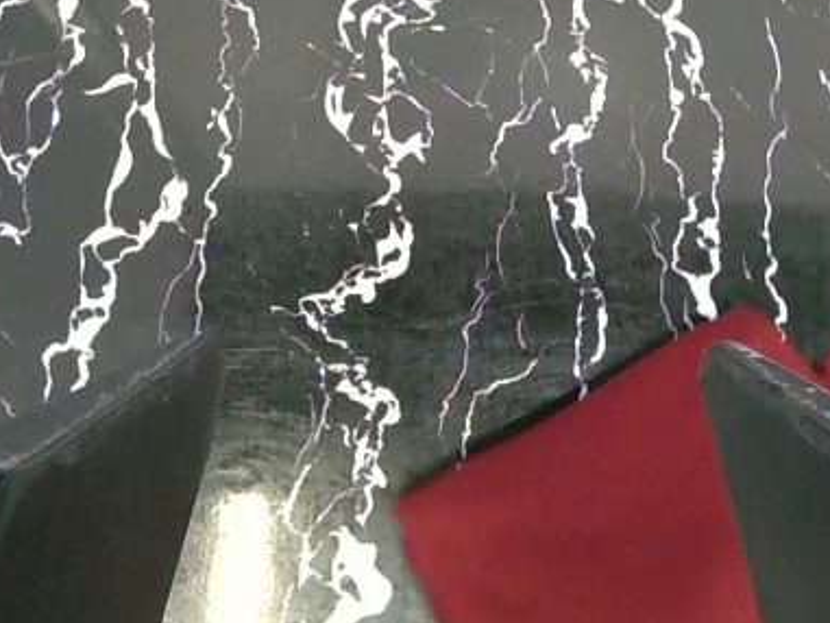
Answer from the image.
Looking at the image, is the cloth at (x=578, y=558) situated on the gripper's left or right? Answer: Right.
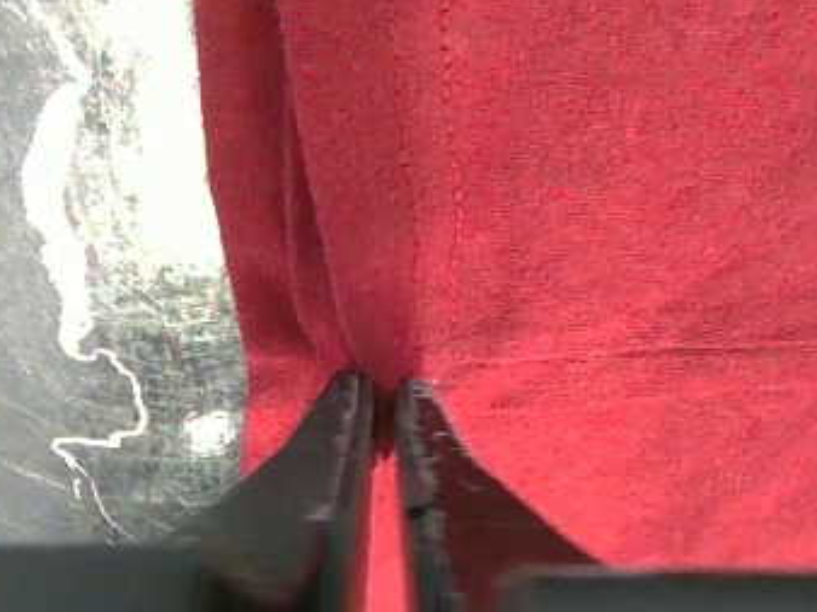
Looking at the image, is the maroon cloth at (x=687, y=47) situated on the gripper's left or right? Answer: Right.
